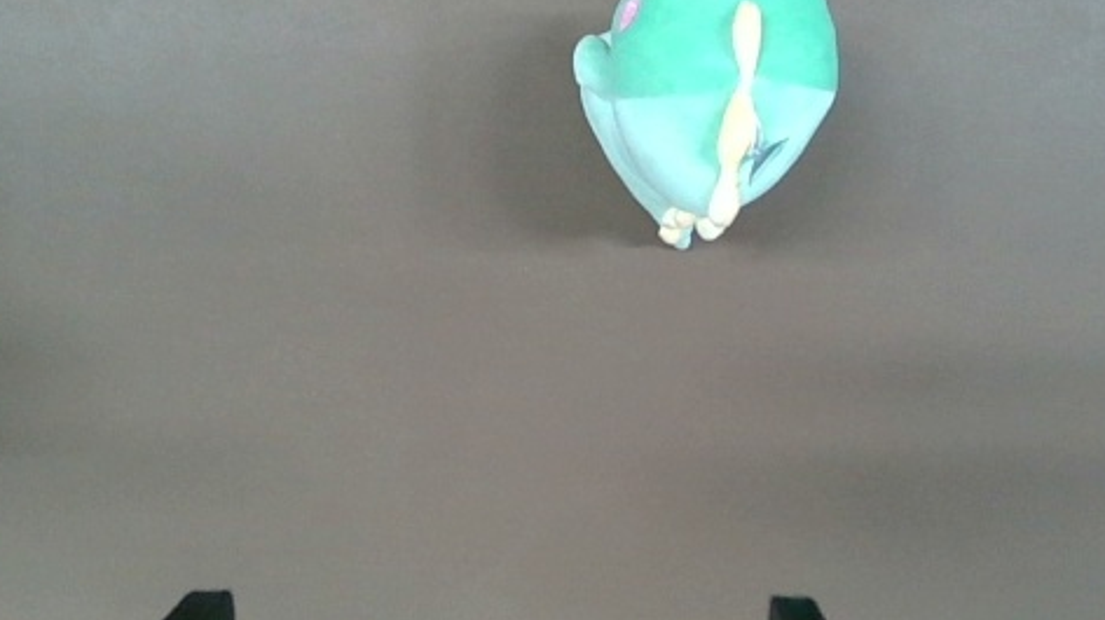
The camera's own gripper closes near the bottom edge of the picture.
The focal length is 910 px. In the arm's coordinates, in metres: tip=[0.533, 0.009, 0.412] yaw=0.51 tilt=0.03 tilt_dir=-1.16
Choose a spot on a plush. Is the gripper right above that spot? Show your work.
Plush: pixel (712, 76)
Going straight down, the gripper lands at: (548, 287)
Gap right in the image ≈ 0.074 m
Gap up in the image ≈ 0.116 m
Image right, in the arm's axes = (cos(yaw), sin(yaw)) = (cos(0.51), sin(0.51)) = (0.873, 0.488)
Image up, in the arm's axes = (-sin(yaw), cos(yaw)) = (-0.488, 0.873)
Move = gap right × image right + gap up × image up = 0.074 × (0.873, 0.488) + 0.116 × (-0.488, 0.873) = (0.008, 0.137) m
New position = tip + move = (0.533, 0.009) + (0.008, 0.137) = (0.541, 0.146) m
Length of the move = √(0.008² + 0.137²) = 0.137 m
Lined up (within 0.02 m)? 0.137 ≥ 0.02, so no
